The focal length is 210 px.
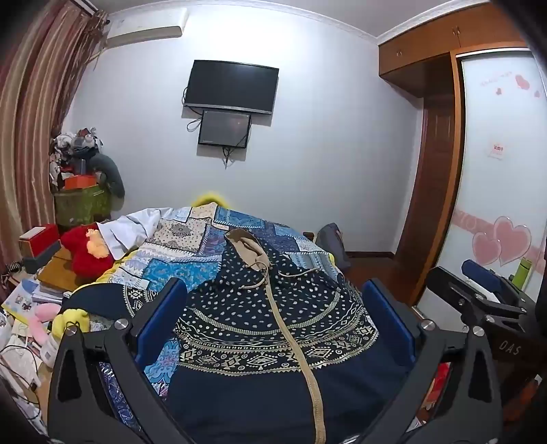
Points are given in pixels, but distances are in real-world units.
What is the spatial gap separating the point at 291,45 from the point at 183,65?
1014 mm

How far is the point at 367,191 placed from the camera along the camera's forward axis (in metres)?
2.064

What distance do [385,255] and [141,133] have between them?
2.983 m

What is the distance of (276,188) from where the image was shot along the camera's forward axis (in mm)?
1876

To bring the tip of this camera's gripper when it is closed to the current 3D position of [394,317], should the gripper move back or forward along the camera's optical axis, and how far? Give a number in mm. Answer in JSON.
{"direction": "back", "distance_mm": 58}

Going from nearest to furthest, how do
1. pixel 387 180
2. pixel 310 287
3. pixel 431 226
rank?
pixel 310 287, pixel 431 226, pixel 387 180

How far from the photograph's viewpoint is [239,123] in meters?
1.569

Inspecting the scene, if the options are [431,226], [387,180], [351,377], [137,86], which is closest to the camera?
[351,377]

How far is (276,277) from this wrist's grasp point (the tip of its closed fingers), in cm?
50.1

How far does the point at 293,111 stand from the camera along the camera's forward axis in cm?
168.2

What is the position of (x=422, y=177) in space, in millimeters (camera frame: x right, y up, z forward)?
(1690, 493, 1923)

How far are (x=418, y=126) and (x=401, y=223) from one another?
124.7 cm

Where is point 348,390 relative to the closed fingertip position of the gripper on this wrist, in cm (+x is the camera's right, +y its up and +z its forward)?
(11.2, -22.0, 9.2)

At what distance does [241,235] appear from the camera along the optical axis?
0.838 meters

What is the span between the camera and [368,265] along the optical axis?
2103 mm

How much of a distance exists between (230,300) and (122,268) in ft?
1.188

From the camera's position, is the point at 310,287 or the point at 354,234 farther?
the point at 354,234

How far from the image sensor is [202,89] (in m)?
1.419

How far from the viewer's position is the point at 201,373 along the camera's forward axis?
0.886 ft

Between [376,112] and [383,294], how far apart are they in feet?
7.654

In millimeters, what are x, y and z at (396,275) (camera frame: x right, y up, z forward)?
(1317, -596, 1938)

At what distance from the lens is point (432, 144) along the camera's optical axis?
1740mm

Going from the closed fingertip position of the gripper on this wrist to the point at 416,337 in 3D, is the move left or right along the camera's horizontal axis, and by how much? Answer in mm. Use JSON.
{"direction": "right", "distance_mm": 55}

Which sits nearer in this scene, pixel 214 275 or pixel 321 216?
pixel 214 275

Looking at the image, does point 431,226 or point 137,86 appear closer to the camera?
point 137,86

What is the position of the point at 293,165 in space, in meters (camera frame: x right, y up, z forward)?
(0.175, 0.494, 1.843)

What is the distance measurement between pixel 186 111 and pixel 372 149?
1.824 m
